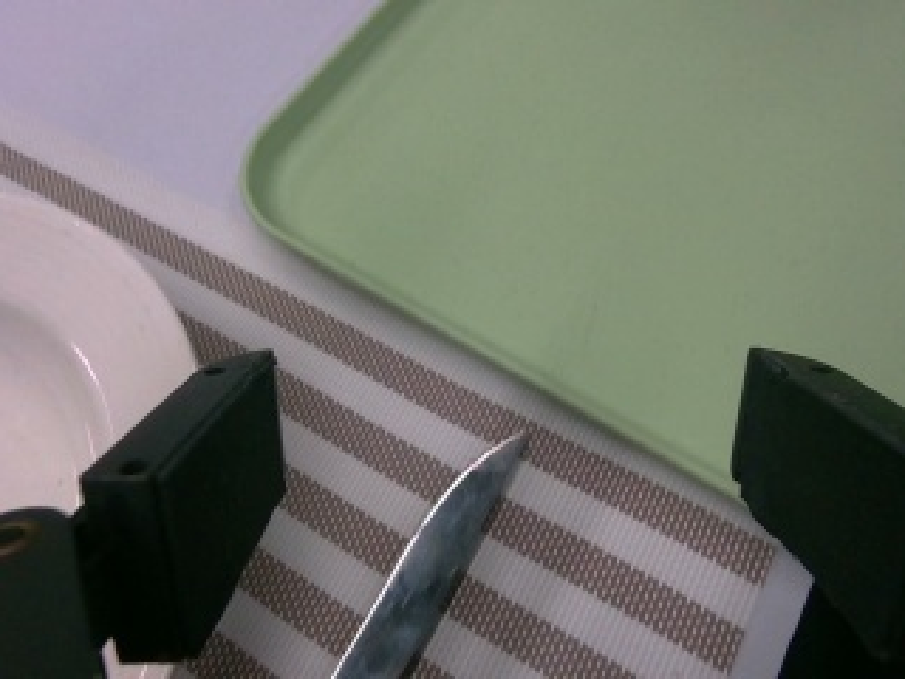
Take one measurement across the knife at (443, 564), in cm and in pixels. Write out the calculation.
Physical size ≈ 1.7 cm
Edges: (409, 544), (463, 576)
Size in the image = √((463 − 409)² + (576 − 544)²) = 63 px
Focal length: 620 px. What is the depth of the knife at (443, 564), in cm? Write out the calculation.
Depth = focal length × physical size ÷ size in the image = 620 × 1.7 ÷ 63 = 16.7 cm
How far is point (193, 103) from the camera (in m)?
0.26
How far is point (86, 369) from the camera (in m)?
0.18
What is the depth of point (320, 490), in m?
0.18
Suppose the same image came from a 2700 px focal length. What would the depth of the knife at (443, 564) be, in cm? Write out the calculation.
Depth = focal length × physical size ÷ size in the image = 2700 × 1.7 ÷ 63 = 72.9 cm
